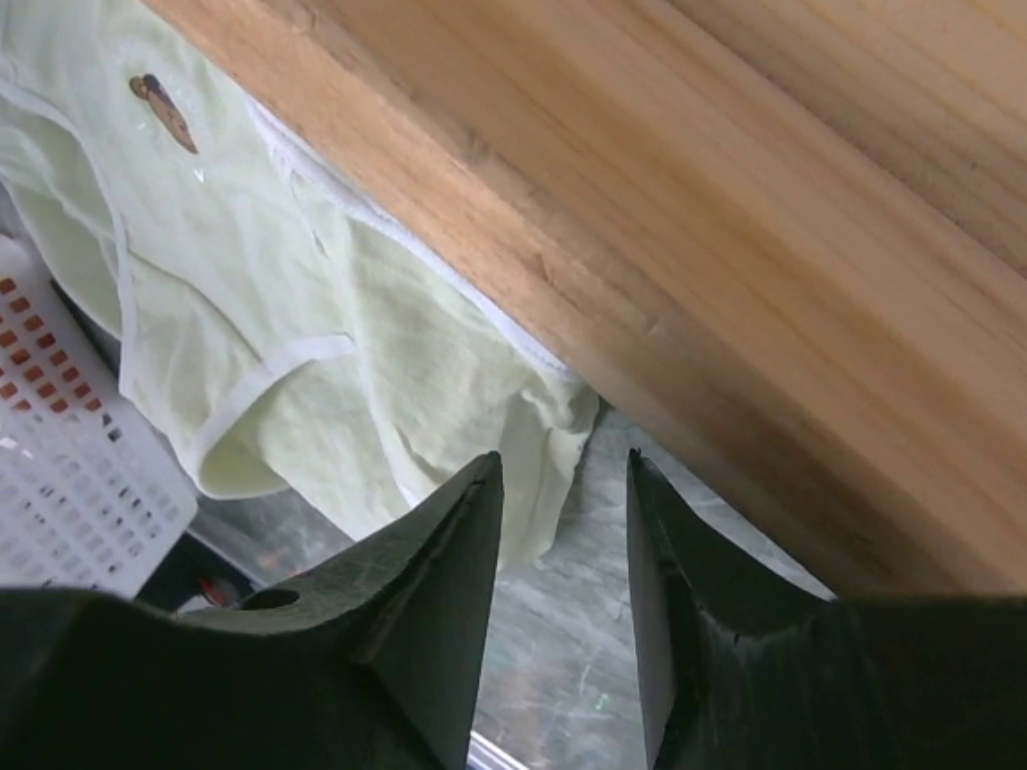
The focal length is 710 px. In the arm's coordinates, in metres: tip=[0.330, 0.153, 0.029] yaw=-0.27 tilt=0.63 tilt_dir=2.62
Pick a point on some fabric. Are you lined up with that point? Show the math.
Fabric: pixel (304, 352)
Where the gripper would land if it went straight down: (609, 423)
Error right in the picture ≈ -0.109 m
Error up in the picture ≈ -0.025 m (measured parallel to the ground, though from here the point appears above the landing spot)
Picture right, in the arm's axes = (cos(yaw), sin(yaw)) = (cos(-0.27), sin(-0.27)) = (0.964, -0.267)
Picture up, in the arm's axes = (-sin(yaw), cos(yaw)) = (0.267, 0.964)
Move = error right × picture right + error up × picture up = -0.109 × (0.964, -0.267) + (-0.025) × (0.267, 0.964) = (-0.112, 0.005) m
New position = tip + move = (0.330, 0.153) + (-0.112, 0.005) = (0.218, 0.158) m
Length of the move = √((-0.112)² + 0.005²) = 0.112 m
Lined up (within 0.02 m)? 0.112 ≥ 0.02, so no
